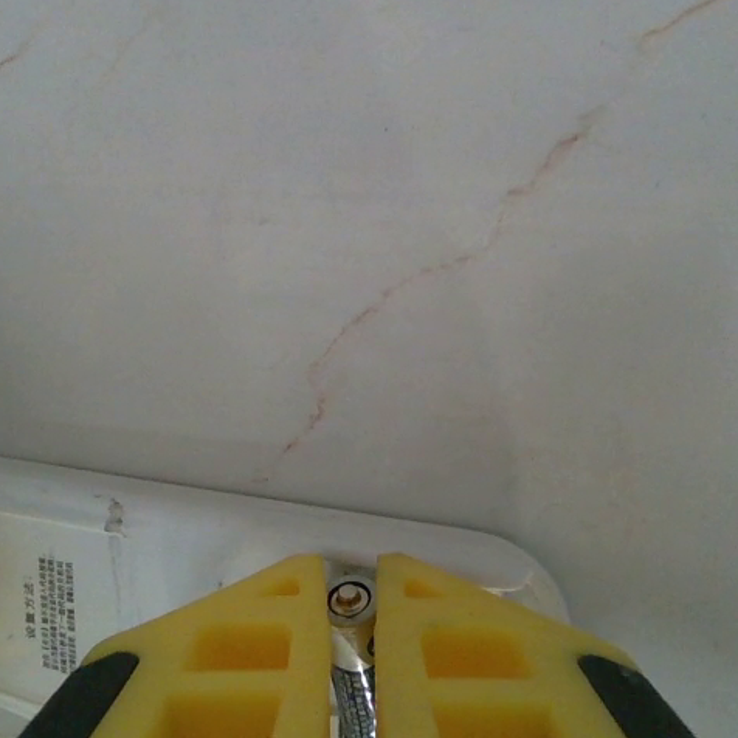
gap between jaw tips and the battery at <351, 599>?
3 mm.
